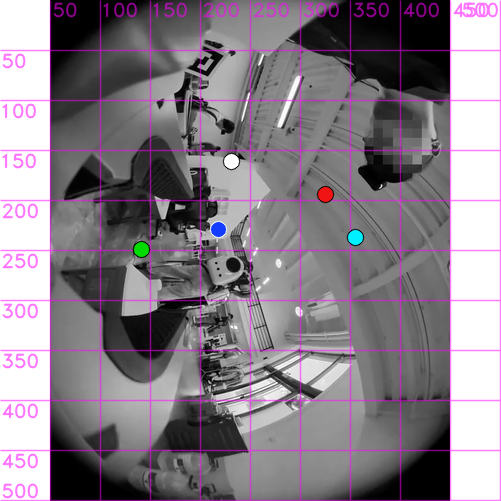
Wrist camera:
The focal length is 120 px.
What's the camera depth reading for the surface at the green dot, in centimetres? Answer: 128 centimeters
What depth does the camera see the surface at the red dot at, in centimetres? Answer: 141 centimeters
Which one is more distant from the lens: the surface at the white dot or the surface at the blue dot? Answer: The surface at the blue dot
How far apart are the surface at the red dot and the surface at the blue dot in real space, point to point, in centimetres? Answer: 478 centimeters
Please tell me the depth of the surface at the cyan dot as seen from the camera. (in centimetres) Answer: 112 centimeters
